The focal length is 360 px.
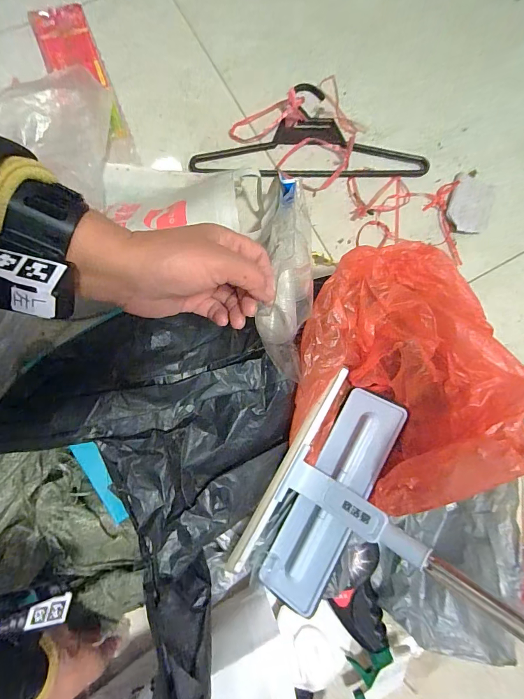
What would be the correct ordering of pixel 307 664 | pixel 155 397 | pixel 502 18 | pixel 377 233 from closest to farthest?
pixel 155 397 → pixel 307 664 → pixel 377 233 → pixel 502 18

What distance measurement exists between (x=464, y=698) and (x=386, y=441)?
0.39 meters

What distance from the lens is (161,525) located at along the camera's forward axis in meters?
0.40

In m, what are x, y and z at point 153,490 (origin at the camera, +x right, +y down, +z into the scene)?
(-0.122, 0.159, 0.408)

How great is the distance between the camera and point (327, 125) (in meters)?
0.65

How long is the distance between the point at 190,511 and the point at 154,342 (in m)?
0.20

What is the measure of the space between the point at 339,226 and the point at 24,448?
0.56 meters

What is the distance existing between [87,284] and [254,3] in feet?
2.54

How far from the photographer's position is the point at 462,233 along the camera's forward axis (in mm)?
628

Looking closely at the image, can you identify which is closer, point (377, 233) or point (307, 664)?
point (307, 664)

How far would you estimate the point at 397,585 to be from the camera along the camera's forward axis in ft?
1.61

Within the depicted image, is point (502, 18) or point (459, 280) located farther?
point (502, 18)

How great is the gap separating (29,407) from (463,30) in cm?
101.3

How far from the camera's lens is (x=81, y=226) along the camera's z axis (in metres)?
0.22

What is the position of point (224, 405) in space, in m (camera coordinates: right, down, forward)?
(-0.046, 0.068, 0.433)

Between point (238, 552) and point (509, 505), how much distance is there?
395 mm

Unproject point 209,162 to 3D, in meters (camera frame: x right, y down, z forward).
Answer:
(-0.092, -0.324, 0.628)

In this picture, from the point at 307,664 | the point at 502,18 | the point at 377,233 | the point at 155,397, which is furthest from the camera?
the point at 502,18

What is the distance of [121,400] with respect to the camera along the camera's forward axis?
40.3 centimetres

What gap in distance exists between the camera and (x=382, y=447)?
48.0 cm

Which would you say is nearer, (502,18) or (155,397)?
(155,397)

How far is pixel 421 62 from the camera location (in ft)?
2.28

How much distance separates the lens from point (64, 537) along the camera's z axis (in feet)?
1.42
